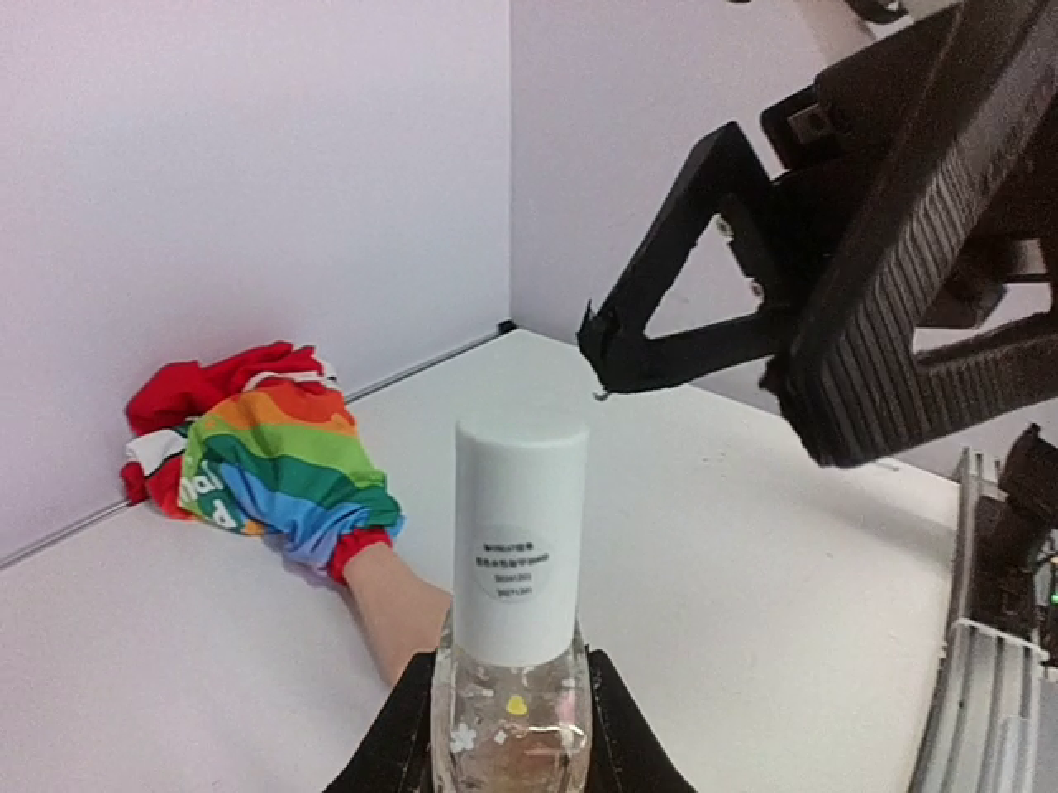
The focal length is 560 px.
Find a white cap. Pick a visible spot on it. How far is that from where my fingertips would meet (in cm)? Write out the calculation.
Where the fingertips would meet: pixel (516, 670), depth ≈ 9.4 cm
White cap: pixel (519, 458), depth ≈ 6.3 cm
Ahead = object depth − fingertip depth = 6.3 − 9.4 = -3.1 cm
Right of the fingertips ≈ 0.0 cm
Down from the fingertips ≈ -4.4 cm
Straight-line distance = √(ahead² + right² + down²) = √((-3.1)² + 0.0² + (-4.4)²) = 5.4 cm
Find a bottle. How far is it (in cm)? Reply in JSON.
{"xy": [513, 686], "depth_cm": 6.8}
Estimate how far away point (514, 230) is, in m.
0.92
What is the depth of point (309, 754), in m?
0.29
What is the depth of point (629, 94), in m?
0.69
